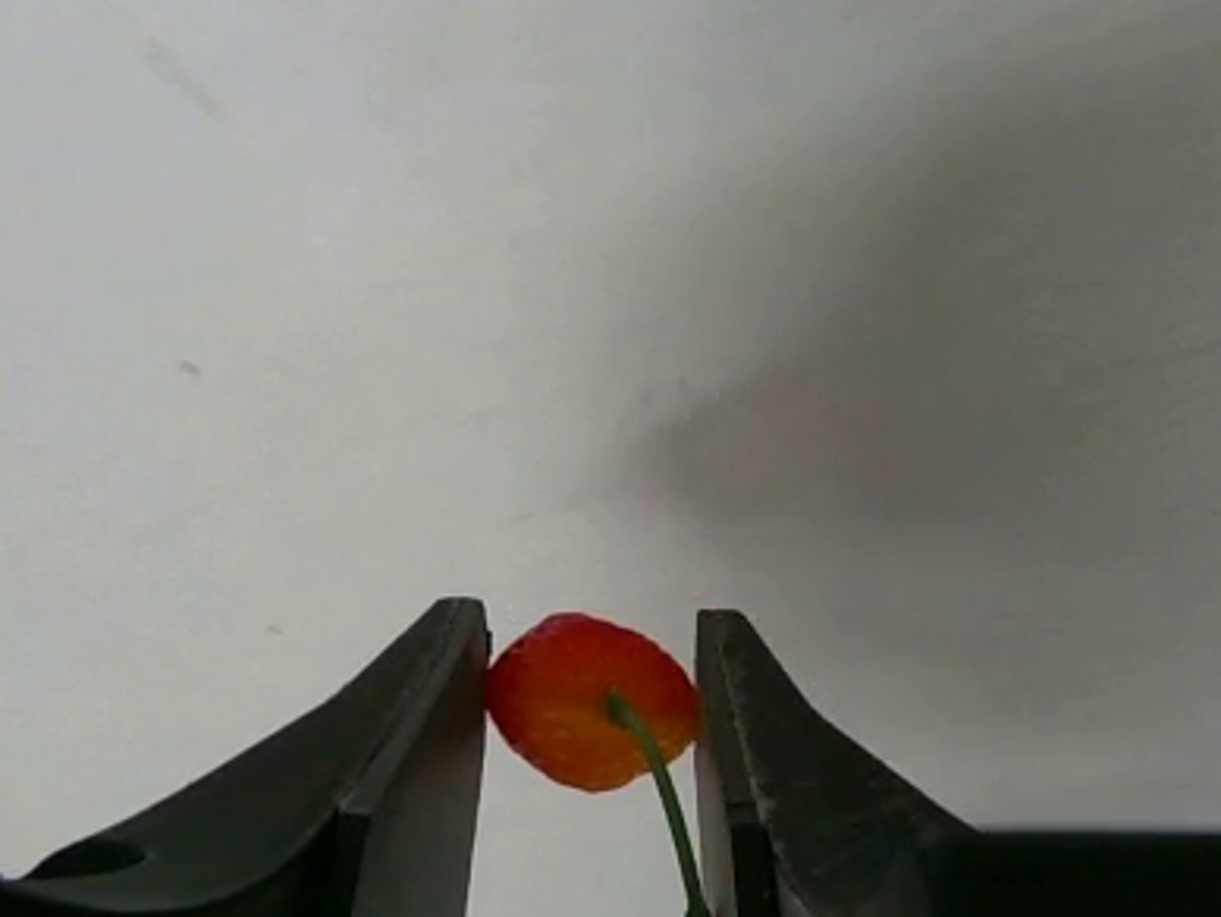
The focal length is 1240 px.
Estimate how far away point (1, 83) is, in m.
0.17
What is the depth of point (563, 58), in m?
0.15
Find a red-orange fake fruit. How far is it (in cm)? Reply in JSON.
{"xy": [550, 686], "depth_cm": 13.9}
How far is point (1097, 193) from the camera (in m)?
0.14
